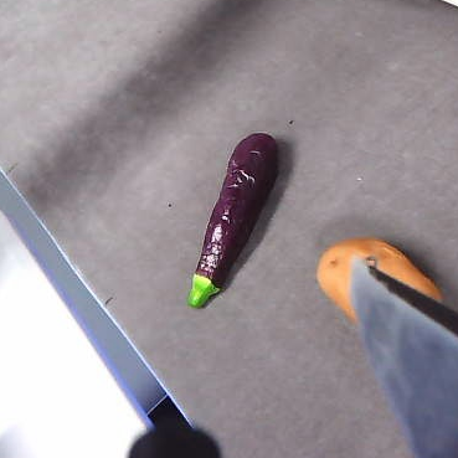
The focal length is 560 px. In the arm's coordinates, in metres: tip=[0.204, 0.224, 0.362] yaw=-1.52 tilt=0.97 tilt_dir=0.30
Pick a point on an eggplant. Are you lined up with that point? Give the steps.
Eggplant: pixel (251, 173)
Going straight down, the gripper lands at: (320, 441)
Gap right in the image ≈ -0.025 m
Gap up in the image ≈ 0.210 m
Image right, in the arm's axes = (cos(yaw), sin(yaw)) = (cos(-1.52), sin(-1.52)) = (0.051, -0.999)
Image up, in the arm's axes = (-sin(yaw), cos(yaw)) = (0.999, 0.051)
Move = gap right × image right + gap up × image up = -0.025 × (0.051, -0.999) + 0.210 × (0.999, 0.051) = (0.209, 0.036) m
Goal = tip + move = (0.204, 0.224) + (0.209, 0.036) = (0.413, 0.260) m
Length of the move = √(0.209² + 0.036²) = 0.212 m
Lined up (within 0.02 m)? 0.212 ≥ 0.02, so no
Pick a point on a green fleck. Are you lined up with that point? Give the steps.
Green fleck: pixel (204, 288)
Going straight down, the gripper lands at: (320, 441)
Gap right in the image ≈ -0.079 m
Gap up in the image ≈ 0.118 m
Image right, in the arm's axes = (cos(yaw), sin(yaw)) = (cos(-1.52), sin(-1.52)) = (0.051, -0.999)
Image up, in the arm's axes = (-sin(yaw), cos(yaw)) = (0.999, 0.051)
Move = gap right × image right + gap up × image up = -0.079 × (0.051, -0.999) + 0.118 × (0.999, 0.051) = (0.114, 0.085) m
Goal = tip + move = (0.204, 0.224) + (0.114, 0.085) = (0.318, 0.309) m
Length of the move = √(0.114² + 0.085²) = 0.142 m
Lined up (within 0.02 m)? 0.142 ≥ 0.02, so no
